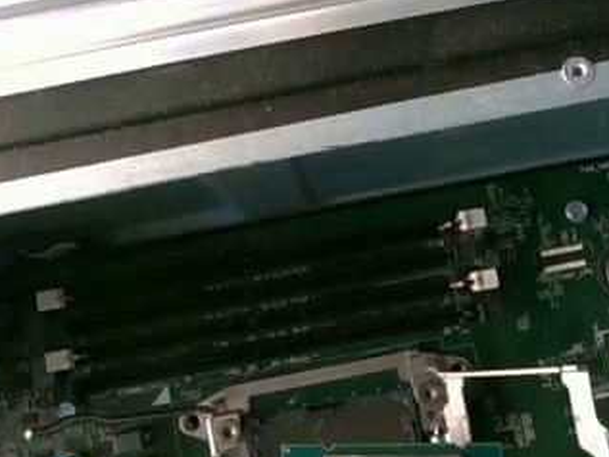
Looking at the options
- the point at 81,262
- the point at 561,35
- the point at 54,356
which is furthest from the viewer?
the point at 81,262

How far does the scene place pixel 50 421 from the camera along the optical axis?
0.268 m

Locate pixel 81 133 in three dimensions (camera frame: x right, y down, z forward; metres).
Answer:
(-0.035, -0.015, 0.123)

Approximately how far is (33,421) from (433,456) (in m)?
0.173

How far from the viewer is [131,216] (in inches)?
9.76

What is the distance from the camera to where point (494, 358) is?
261 millimetres

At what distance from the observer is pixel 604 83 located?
11.8 centimetres

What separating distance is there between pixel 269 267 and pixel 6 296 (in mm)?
94

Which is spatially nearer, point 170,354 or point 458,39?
point 458,39

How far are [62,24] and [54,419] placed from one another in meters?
0.153

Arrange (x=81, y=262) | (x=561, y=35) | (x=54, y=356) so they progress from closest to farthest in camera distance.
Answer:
(x=561, y=35)
(x=54, y=356)
(x=81, y=262)

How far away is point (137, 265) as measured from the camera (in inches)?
10.70

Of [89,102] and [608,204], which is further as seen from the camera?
[608,204]

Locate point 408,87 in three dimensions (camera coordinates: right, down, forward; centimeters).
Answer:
(1.7, -2.2, 12.0)

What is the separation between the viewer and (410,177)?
0.813 ft

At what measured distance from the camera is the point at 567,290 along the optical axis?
26.2cm

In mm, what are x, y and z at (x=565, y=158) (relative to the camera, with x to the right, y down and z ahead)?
(91, -25, 261)

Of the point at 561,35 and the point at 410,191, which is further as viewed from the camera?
the point at 410,191

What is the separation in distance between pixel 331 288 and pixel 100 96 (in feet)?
0.504

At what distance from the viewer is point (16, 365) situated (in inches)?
10.69

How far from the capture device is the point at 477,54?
0.119 m

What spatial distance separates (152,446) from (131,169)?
6.65 inches

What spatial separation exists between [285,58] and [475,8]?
0.031 m
